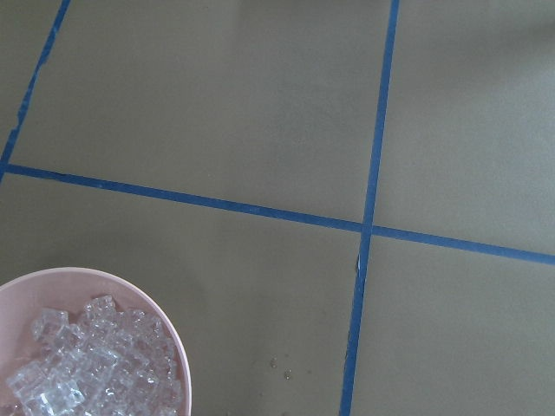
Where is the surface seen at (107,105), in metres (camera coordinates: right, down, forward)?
(-0.196, -0.117, 0.460)

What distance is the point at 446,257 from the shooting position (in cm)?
41.8

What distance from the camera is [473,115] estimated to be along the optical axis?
46.1 centimetres

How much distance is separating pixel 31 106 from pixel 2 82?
50mm

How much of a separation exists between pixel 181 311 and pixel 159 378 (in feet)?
0.220

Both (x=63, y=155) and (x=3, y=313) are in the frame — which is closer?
(x=3, y=313)

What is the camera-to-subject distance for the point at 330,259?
1.367 feet

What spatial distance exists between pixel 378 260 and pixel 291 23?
0.994ft

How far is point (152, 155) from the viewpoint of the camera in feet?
1.460

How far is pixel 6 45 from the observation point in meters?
0.480

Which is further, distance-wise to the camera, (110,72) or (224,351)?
(110,72)

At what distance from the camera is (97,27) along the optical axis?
488 mm

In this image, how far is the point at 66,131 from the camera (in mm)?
451

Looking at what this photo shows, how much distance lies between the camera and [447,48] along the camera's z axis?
484 mm

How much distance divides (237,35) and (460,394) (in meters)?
0.461

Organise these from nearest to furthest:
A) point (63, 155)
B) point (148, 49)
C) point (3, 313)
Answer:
1. point (3, 313)
2. point (63, 155)
3. point (148, 49)

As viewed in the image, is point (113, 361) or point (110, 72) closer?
point (113, 361)

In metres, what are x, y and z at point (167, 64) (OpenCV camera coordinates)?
(-0.131, -0.169, 0.475)

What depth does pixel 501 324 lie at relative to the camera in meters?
0.402

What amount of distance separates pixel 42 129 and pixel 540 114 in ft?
1.869

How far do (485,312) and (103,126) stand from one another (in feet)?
1.492

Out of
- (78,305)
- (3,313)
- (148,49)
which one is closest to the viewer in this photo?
(3,313)

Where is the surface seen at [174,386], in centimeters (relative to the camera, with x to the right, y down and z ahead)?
(-9.1, 15.8, 35.2)
